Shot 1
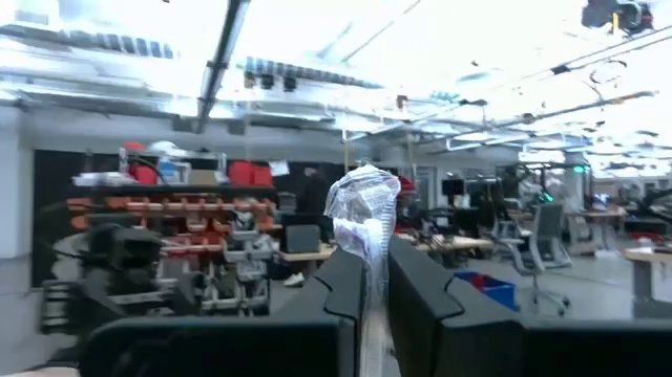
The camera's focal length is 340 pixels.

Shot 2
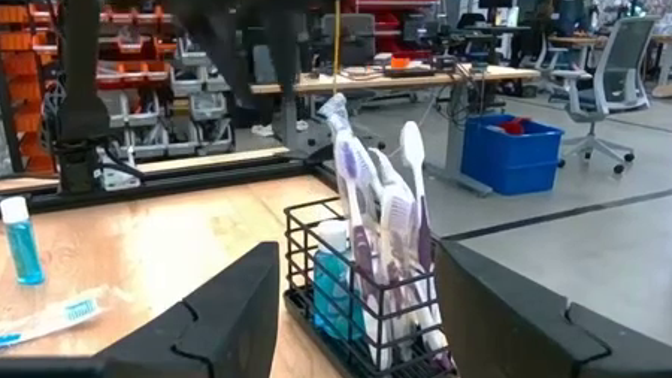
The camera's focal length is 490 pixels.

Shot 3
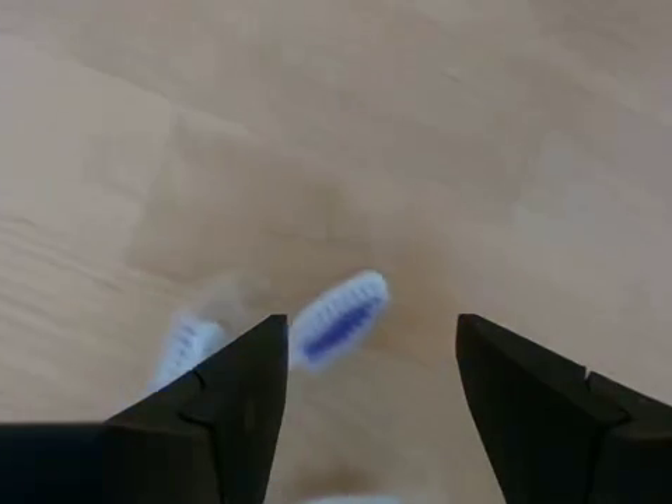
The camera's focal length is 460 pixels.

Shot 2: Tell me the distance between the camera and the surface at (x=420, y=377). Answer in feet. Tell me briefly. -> Maybe 1.2ft.
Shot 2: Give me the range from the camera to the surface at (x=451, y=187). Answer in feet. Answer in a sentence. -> It's about 10.2ft away.
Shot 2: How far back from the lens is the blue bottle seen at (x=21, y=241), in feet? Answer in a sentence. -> It's about 1.5ft away.
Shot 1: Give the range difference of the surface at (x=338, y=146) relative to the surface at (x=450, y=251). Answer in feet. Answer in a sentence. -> The surface at (x=338, y=146) is 8.2ft farther back.
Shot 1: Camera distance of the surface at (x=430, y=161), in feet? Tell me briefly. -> 17.6ft.
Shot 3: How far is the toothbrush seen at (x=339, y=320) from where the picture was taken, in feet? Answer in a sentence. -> The camera is 0.4ft from the toothbrush seen at (x=339, y=320).
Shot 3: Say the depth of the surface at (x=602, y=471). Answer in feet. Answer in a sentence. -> The depth is 0.2ft.
